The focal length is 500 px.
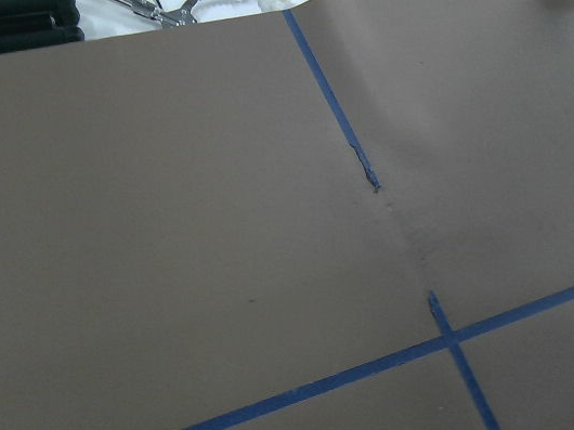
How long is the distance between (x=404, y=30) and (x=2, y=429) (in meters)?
0.538

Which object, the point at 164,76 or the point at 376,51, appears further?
the point at 376,51

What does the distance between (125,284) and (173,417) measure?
0.359 ft

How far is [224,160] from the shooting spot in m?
0.464

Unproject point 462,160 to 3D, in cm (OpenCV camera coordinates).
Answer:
(17.3, -5.3, 49.5)

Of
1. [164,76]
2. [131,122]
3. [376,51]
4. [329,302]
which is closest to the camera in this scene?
[329,302]

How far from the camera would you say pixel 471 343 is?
40.5 centimetres

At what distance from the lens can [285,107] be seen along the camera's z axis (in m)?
0.503

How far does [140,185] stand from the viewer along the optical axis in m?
0.442

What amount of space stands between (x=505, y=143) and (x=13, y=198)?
0.463 metres

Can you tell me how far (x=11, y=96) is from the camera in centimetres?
47.3

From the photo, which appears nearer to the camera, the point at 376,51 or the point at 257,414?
the point at 257,414

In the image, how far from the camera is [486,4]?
2.025 ft

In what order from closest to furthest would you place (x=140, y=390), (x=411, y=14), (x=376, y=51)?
(x=140, y=390)
(x=376, y=51)
(x=411, y=14)

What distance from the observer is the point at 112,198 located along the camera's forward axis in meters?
0.433

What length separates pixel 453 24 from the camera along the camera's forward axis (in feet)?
1.943

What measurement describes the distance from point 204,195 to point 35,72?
0.702 ft

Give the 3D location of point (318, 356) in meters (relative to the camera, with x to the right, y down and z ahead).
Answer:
(0.025, 0.109, 0.387)

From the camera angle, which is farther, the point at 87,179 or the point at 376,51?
the point at 376,51

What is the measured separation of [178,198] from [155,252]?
0.176 feet

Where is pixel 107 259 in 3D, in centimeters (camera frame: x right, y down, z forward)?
(-14.4, 3.6, 40.7)

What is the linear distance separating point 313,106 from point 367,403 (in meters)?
0.284

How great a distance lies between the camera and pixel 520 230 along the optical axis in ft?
1.520
